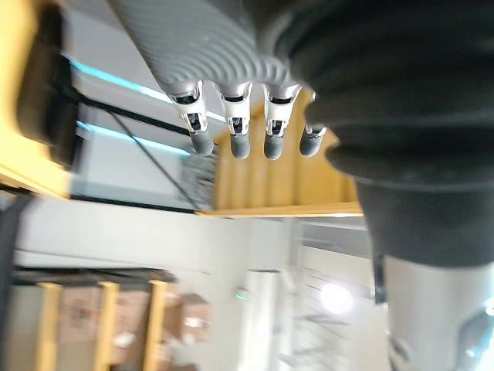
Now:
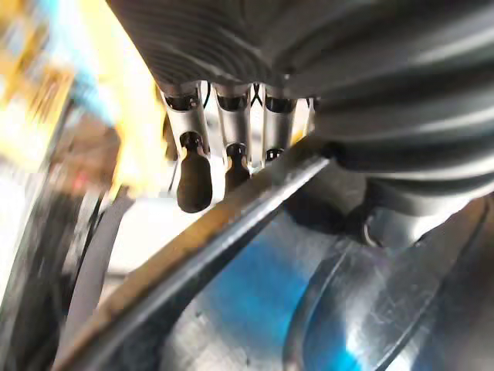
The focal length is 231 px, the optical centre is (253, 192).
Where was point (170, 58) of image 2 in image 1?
moved
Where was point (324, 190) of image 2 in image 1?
moved
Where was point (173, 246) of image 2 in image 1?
moved
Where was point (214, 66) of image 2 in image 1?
moved
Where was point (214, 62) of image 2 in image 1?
moved
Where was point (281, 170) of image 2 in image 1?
moved
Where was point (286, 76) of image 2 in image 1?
moved
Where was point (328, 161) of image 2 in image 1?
moved
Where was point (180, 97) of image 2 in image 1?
on the gripper
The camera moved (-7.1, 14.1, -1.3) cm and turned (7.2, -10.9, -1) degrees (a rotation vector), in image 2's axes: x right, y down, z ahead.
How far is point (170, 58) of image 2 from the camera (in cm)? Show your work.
Same point in image 1: it moved, so can't triangulate
Estimated depth ≈ 8.2 cm
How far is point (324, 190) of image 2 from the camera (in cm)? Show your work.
Same point in image 1: it moved, so can't triangulate
Estimated depth ≈ 8.2 cm
